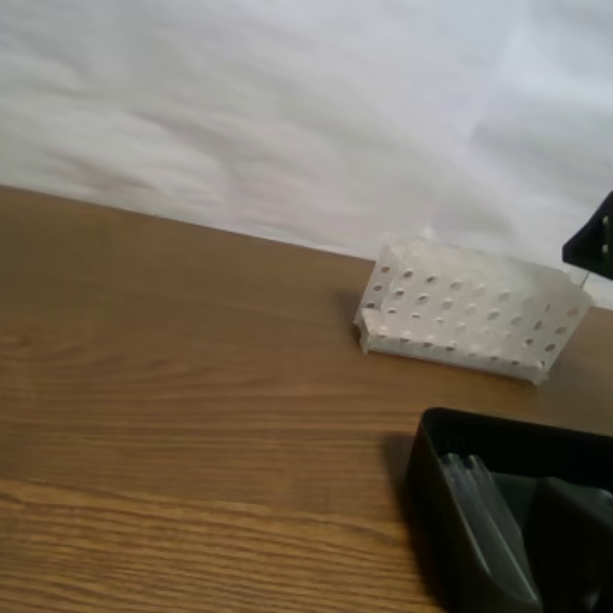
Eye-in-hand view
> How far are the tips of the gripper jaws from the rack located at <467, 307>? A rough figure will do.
I'd put it at 431 mm.
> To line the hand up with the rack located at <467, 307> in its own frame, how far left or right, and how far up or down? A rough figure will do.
Move the gripper 177 mm to the right and 139 mm down.
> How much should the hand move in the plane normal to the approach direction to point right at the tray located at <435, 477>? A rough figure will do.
The sideways and vertical offset from the gripper's axis to the tray located at <435, 477> is 101 mm to the right and 158 mm down.
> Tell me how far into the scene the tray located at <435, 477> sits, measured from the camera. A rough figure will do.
Its depth is about 324 mm.
